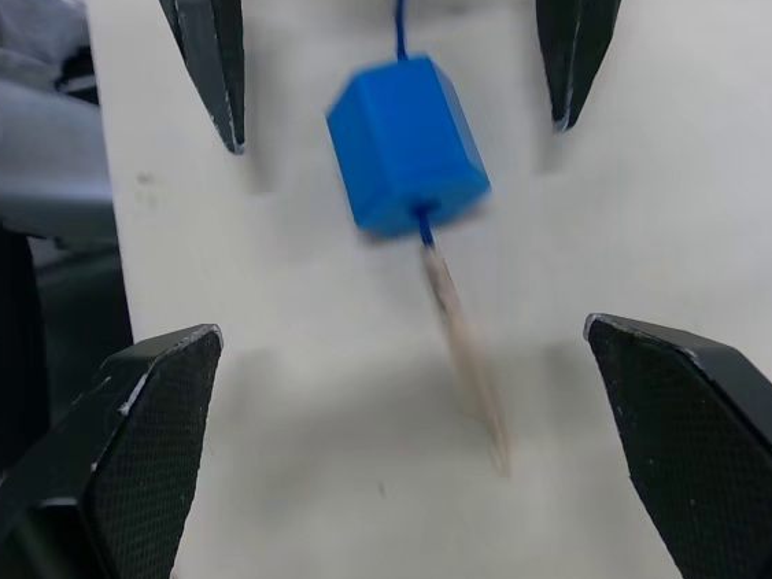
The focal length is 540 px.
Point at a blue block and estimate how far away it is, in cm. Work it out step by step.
Location: (403, 143)
Endpoints: (383, 66), (424, 210)
Span in the image = sqrt((424 - 383)^2 + (210 - 66)^2) = 150 px
Physical span ≈ 3.4 cm
Distance from the camera = focal length * physical span / span in the image = 540 * 3.4 / 150 = 12.2 cm
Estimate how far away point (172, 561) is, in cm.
7.8
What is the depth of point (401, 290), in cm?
13.0
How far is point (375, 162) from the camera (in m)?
0.12
